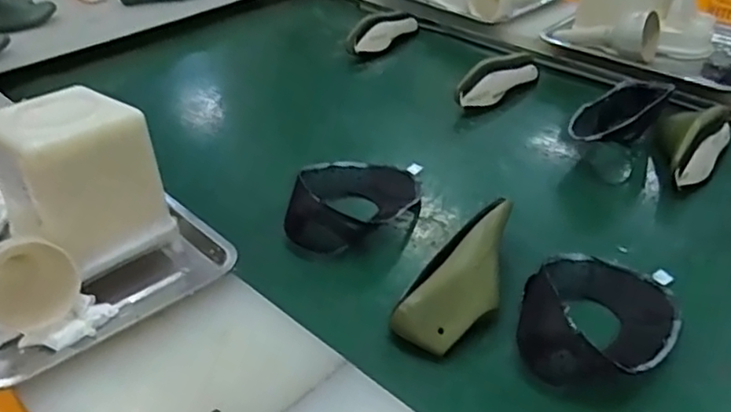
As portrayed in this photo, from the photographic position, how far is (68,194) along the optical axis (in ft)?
2.20

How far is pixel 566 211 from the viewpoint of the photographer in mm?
909

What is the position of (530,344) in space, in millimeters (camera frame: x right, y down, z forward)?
(171, 144, 655)

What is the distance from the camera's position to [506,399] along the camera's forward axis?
662mm

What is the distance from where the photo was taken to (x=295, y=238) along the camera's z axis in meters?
0.83

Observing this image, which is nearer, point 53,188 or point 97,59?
point 53,188

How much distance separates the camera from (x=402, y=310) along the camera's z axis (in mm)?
699

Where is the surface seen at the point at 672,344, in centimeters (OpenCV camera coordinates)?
(32.8, 14.8, 67.3)

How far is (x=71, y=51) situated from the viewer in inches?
54.41

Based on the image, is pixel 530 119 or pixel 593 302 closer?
pixel 593 302

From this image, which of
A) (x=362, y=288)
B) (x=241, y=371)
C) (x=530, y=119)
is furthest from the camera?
(x=530, y=119)

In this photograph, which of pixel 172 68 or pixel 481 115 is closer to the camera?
pixel 481 115

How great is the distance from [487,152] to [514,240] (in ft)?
0.79

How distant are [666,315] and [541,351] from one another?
17.5cm

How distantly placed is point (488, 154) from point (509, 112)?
153mm

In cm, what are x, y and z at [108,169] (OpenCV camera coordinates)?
(-28.0, -4.0, 68.6)

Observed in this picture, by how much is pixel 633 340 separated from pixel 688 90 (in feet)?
1.97

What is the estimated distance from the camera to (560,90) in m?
1.21

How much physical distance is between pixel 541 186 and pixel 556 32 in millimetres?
469

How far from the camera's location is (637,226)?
87.7cm

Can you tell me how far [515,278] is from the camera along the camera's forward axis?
2.550ft

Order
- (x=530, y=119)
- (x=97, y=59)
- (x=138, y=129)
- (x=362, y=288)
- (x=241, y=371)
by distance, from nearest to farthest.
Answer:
1. (x=241, y=371)
2. (x=138, y=129)
3. (x=362, y=288)
4. (x=530, y=119)
5. (x=97, y=59)

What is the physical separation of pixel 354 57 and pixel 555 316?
0.84 m
